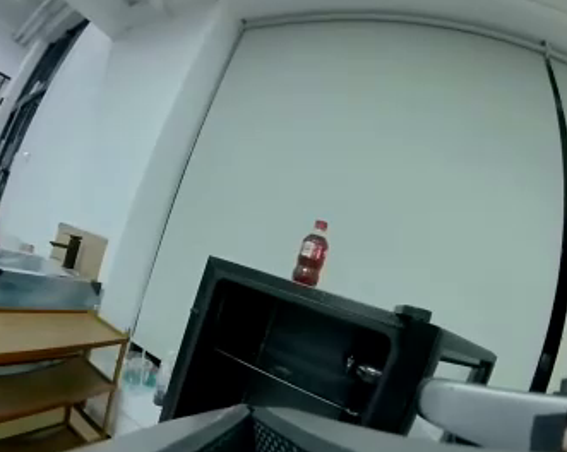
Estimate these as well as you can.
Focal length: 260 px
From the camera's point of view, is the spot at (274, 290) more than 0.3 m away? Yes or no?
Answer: Yes
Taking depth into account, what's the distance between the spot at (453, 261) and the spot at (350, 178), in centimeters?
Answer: 49.6 cm
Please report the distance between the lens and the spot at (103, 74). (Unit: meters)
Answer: 1.668 m
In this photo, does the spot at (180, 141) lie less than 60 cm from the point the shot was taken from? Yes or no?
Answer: No
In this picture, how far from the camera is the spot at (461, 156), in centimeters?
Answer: 98.1 cm
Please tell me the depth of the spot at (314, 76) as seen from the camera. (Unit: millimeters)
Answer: 1298 mm
